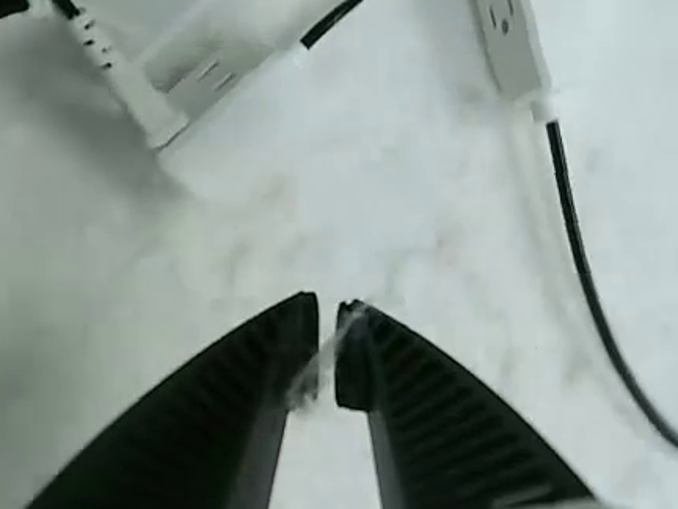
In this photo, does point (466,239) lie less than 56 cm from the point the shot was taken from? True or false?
True

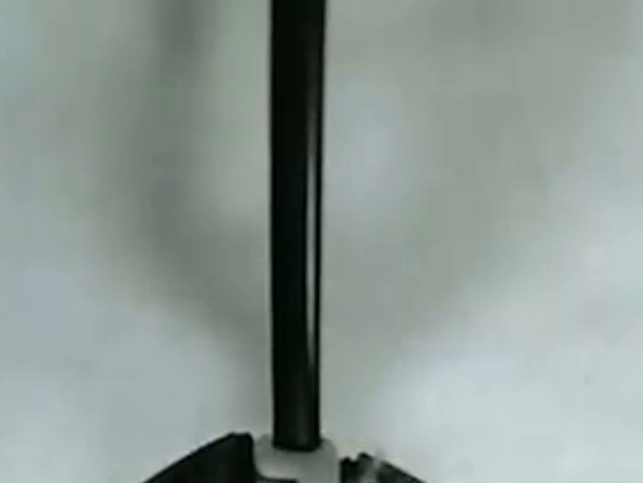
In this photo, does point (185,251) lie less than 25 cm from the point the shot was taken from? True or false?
True

